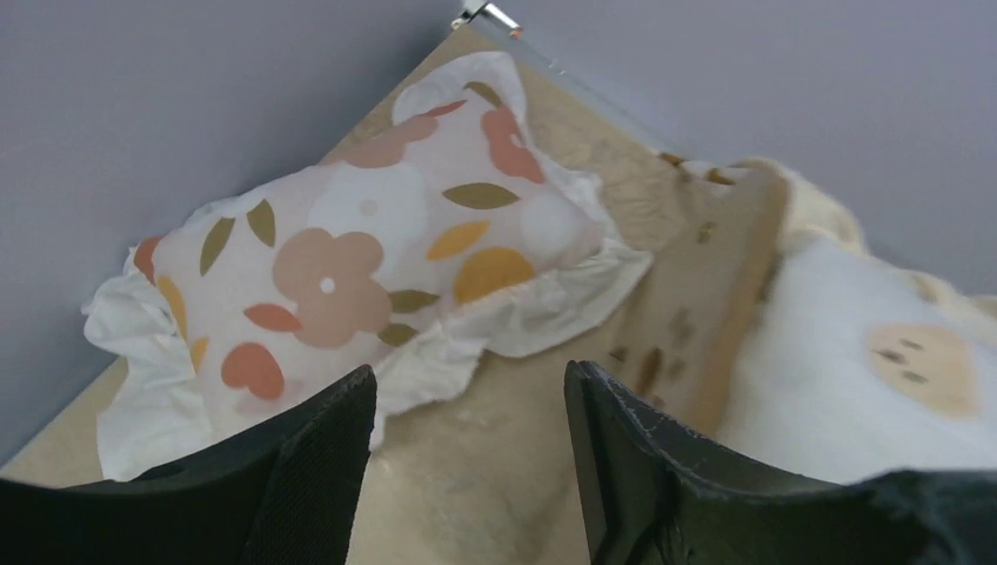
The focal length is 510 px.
The squishy flower pillow near (340, 266) is on the left or the right of the end effector?
The answer is left.
Tell me how much farther the gripper must advance to line up with the squishy flower pillow near (340, 266).
9.7 cm.
